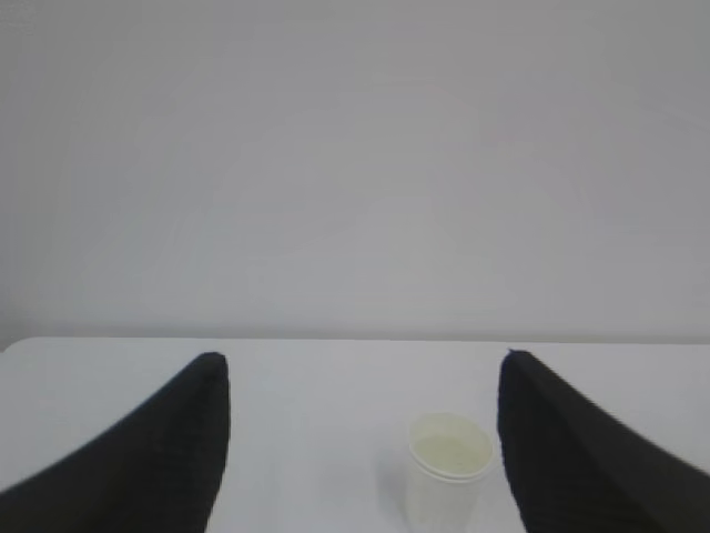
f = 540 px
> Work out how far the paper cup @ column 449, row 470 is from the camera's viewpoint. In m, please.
roughly 0.404m
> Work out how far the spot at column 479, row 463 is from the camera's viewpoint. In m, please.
roughly 0.419m
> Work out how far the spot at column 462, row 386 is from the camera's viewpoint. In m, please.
roughly 0.628m
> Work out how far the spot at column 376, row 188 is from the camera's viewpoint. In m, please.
roughly 0.632m
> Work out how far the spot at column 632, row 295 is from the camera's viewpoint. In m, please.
roughly 0.728m
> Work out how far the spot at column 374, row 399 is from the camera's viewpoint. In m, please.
roughly 0.595m
